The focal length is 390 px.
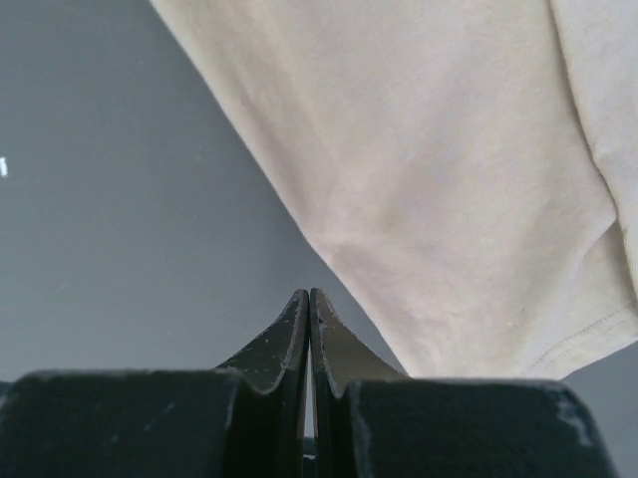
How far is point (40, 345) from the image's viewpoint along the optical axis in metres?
0.190

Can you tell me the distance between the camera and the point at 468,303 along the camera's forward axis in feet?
0.616

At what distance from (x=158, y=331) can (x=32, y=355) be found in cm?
6.5

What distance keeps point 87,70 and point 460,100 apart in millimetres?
138

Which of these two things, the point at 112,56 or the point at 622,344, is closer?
the point at 112,56

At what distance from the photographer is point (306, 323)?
0.360 feet

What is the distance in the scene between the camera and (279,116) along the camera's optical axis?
0.486ft

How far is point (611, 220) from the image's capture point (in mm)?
172

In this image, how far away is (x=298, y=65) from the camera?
14.1 cm

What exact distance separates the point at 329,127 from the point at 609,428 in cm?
26.0

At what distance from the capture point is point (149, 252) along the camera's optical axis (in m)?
0.171

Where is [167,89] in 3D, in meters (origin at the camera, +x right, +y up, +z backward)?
(-0.056, 0.056, -0.143)

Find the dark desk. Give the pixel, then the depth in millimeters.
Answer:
[120, 249], 170 millimeters

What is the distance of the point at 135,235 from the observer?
0.549 feet

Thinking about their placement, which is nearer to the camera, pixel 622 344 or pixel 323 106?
pixel 323 106

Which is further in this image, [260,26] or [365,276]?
[365,276]

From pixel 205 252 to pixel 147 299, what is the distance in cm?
3.9

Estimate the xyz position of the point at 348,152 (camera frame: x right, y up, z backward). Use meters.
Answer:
(0.012, 0.036, -0.156)
